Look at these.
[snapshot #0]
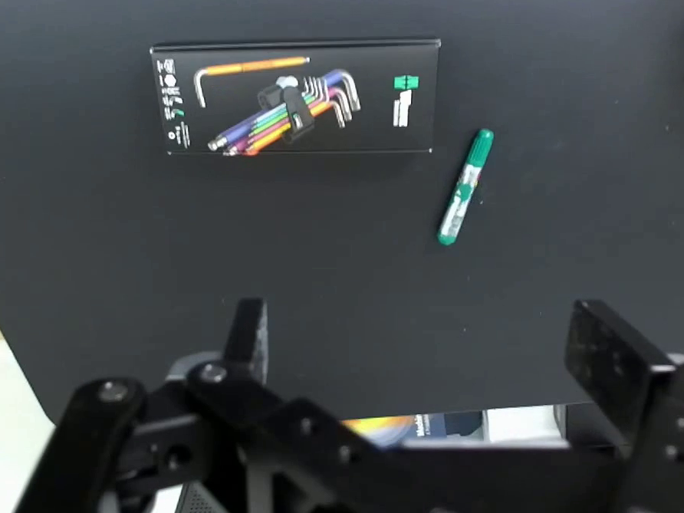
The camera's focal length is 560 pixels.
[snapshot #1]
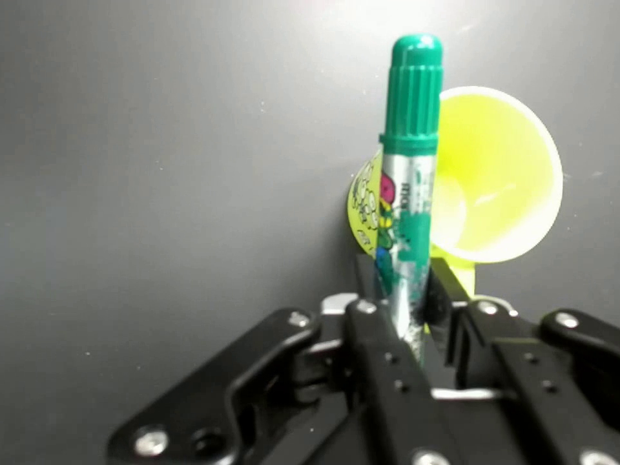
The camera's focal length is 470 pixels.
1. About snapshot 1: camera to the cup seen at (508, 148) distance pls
Estimated at 251 millimetres.
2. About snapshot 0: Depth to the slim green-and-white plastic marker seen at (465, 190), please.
Maybe 546 millimetres.
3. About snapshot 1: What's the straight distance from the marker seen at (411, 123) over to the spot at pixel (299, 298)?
The distance is about 177 millimetres.
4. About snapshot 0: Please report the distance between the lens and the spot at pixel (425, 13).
Roughly 483 millimetres from the viewpoint.
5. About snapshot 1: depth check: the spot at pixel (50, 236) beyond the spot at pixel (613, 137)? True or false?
False.
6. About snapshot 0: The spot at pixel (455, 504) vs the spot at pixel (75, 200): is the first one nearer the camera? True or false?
True.
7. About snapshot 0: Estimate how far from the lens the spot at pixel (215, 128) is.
Looks like 501 millimetres.
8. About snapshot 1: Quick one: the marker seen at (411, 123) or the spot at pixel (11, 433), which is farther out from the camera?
The more distant is the spot at pixel (11, 433).
